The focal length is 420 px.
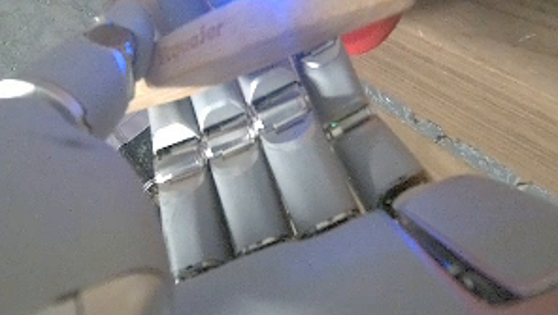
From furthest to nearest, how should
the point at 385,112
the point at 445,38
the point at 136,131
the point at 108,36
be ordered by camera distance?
1. the point at 136,131
2. the point at 385,112
3. the point at 445,38
4. the point at 108,36

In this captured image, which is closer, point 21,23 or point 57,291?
point 57,291

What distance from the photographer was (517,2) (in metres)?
0.213

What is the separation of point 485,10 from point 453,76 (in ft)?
0.172

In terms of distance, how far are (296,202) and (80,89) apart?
5.6 centimetres

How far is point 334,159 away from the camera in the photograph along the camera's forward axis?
11.2 cm

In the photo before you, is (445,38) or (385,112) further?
(385,112)

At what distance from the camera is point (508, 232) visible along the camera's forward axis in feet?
0.236

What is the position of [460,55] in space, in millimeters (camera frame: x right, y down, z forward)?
(108, -57, 260)

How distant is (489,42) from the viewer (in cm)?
24.0

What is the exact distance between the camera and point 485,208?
7.7cm

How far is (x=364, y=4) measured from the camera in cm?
11.6

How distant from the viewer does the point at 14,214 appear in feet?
0.167

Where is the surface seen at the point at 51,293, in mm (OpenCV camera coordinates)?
(-26, 14, 47)

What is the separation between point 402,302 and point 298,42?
74 mm

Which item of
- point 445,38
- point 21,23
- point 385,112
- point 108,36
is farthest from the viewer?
point 21,23

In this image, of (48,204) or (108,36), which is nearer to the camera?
(48,204)

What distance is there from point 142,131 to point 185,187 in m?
0.706

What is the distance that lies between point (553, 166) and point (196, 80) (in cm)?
23.0

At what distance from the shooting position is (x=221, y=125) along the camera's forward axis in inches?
4.87

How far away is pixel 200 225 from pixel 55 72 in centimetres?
5.0

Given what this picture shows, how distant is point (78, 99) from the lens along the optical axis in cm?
8.3

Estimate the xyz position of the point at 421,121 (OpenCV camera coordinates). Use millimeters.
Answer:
(107, -26, 329)
